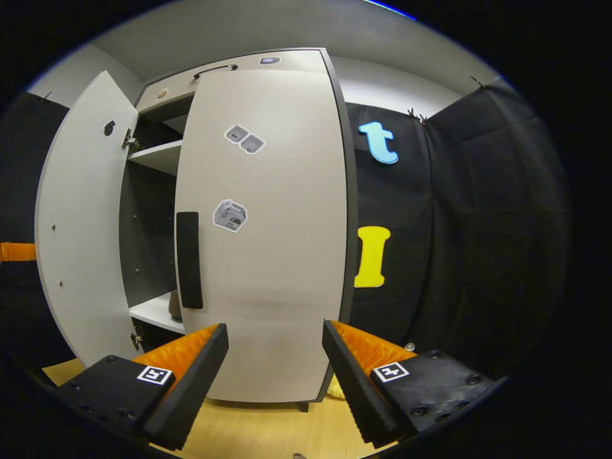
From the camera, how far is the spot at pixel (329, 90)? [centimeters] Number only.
29.8
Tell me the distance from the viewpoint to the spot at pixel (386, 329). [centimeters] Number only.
90.2
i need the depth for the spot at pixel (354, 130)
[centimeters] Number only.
91.1
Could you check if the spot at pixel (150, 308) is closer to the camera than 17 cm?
No
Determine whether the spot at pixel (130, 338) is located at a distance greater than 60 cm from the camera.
No
